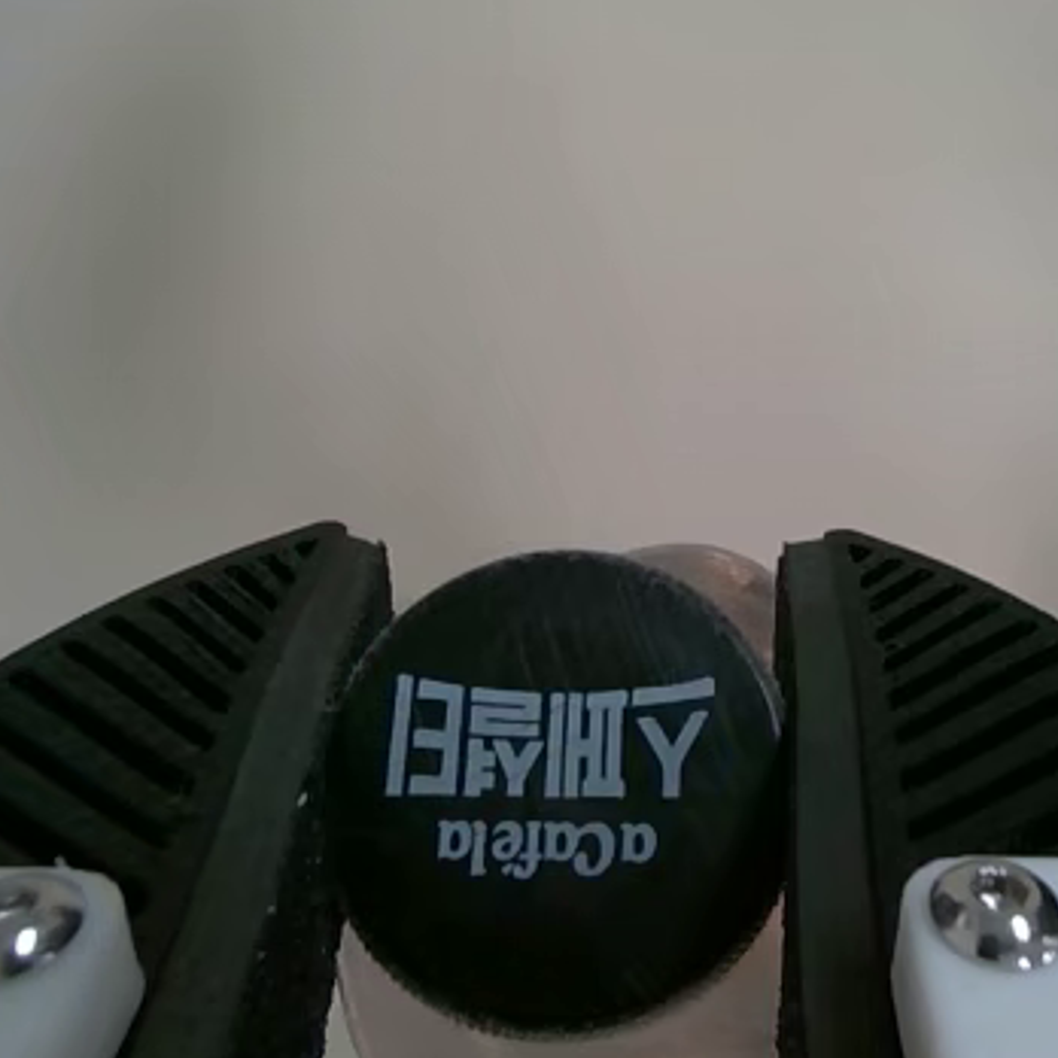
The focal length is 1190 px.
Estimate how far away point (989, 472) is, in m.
0.308
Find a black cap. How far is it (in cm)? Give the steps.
Position in the image: (560, 795)
Endpoints: (557, 554), (557, 1029)
Apparent size = 1029 - 554 = 475 px
Physical size: about 3.8 cm
Depth = focal length * physical size / apparent size = 1190 * 3.8 / 475 = 9.5 cm
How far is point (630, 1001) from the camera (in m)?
0.092
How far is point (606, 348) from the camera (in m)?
0.335
